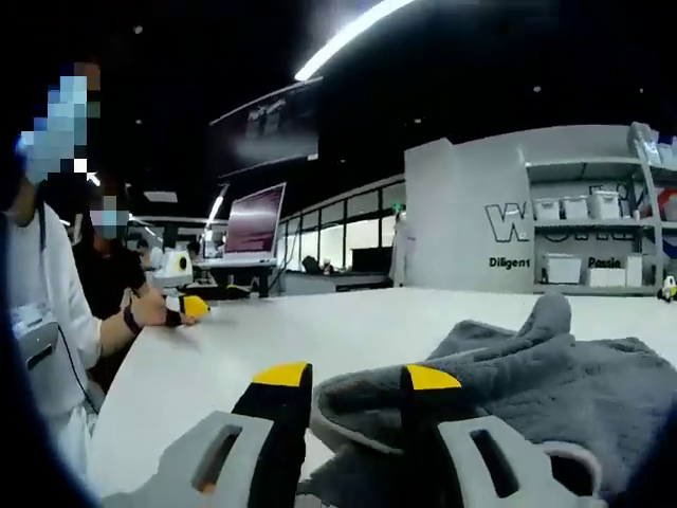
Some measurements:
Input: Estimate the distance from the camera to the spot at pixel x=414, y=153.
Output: 285.6 cm
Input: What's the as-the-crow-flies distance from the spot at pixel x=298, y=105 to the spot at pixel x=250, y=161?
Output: 25.6 cm
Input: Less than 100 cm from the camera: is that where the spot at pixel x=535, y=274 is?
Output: No
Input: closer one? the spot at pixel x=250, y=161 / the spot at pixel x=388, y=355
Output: The spot at pixel x=388, y=355
